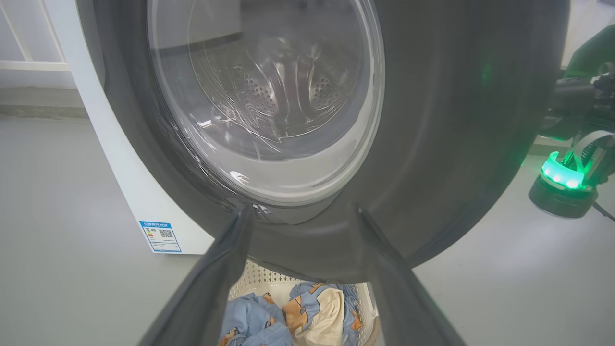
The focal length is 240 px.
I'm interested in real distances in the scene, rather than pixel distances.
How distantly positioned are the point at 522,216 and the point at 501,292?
14.83 inches

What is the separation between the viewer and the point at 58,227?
61.4cm

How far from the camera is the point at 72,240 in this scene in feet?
1.929

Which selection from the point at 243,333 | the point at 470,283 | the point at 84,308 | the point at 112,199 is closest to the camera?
the point at 243,333

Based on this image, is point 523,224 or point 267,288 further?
point 523,224

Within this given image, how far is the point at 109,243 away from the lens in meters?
0.592

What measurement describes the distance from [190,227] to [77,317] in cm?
27.4

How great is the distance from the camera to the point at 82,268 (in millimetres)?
533

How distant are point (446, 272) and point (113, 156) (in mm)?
769

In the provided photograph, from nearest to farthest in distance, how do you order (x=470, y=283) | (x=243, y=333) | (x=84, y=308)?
1. (x=243, y=333)
2. (x=84, y=308)
3. (x=470, y=283)

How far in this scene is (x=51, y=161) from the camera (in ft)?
2.706

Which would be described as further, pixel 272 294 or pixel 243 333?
pixel 272 294

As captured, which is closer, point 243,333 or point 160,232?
point 243,333

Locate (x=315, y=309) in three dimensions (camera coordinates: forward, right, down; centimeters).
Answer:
(44.8, 1.9, 26.9)

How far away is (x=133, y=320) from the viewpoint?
1.496ft

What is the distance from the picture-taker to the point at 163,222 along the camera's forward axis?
1.637ft

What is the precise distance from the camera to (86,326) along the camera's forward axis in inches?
17.23

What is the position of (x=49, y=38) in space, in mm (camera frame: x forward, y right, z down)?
(867, -990, -496)

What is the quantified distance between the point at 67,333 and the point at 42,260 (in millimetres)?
228

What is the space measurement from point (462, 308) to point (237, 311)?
493mm

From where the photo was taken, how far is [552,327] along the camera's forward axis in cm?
50.1

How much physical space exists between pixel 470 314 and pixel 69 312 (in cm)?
84.4

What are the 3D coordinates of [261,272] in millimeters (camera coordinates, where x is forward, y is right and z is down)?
(522, -97, 231)
